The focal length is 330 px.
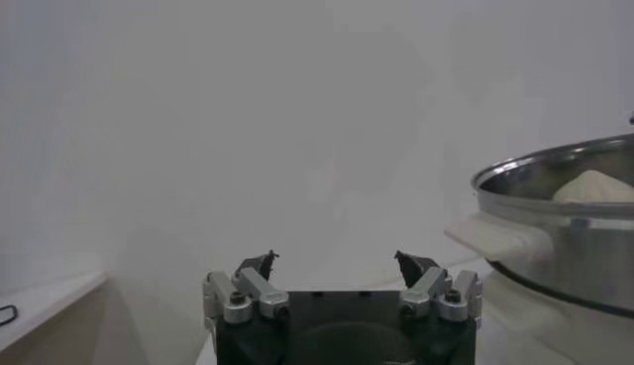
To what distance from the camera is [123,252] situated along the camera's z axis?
63.0 cm

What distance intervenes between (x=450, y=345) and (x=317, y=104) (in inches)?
20.74

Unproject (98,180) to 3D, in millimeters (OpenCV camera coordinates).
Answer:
(-412, -7, 604)

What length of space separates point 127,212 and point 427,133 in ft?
1.96

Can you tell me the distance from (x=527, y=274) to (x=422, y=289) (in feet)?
0.47

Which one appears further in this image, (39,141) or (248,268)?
(39,141)

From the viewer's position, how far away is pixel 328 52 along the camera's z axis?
0.60 meters

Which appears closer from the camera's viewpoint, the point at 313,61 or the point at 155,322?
the point at 313,61

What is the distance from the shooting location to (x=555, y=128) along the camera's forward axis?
64.6 cm

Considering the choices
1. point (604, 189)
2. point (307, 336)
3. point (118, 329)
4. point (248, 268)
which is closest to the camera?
point (307, 336)

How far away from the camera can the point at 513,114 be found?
636mm

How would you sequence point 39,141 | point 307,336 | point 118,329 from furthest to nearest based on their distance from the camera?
point 118,329 > point 39,141 > point 307,336

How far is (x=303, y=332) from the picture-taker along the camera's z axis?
0.14 metres

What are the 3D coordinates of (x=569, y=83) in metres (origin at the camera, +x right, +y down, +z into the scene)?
(0.492, -0.196, 0.633)

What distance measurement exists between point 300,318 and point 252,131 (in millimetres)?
497

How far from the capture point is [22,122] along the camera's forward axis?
22.77 inches

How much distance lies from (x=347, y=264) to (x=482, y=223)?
1.341ft

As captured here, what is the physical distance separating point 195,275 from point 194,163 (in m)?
0.22

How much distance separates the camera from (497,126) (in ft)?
2.09

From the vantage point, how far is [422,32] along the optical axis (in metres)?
0.60

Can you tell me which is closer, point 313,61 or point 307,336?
point 307,336

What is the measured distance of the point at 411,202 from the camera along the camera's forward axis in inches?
25.60

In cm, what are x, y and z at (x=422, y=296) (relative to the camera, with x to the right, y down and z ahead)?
(5.0, 5.4, 15.8)
